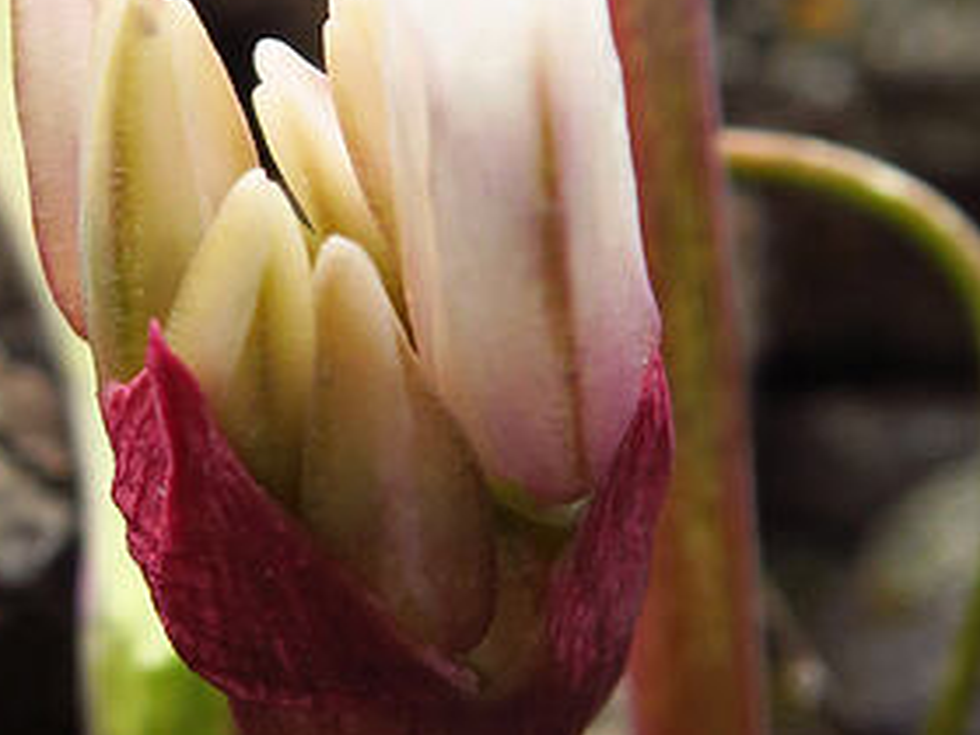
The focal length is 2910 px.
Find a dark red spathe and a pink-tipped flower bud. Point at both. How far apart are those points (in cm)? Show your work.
Dark red spathe: pixel (344, 638), depth ≈ 6.0 cm
Pink-tipped flower bud: pixel (365, 337), depth ≈ 5.8 cm
Difference across the image ≈ 0.6 cm
Depth difference = 6.0 - 5.8 = 0.2 cm
Distance = √(difference across the image² + depth difference²) = √(0.6² + 0.2²) = 0.6 cm
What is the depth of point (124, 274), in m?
0.06
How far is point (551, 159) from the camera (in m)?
0.06
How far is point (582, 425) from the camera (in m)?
0.06
